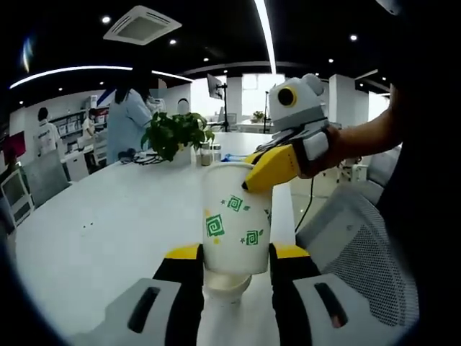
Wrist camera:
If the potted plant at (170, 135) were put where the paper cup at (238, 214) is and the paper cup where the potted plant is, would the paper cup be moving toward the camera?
No
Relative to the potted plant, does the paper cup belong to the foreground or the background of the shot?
The foreground
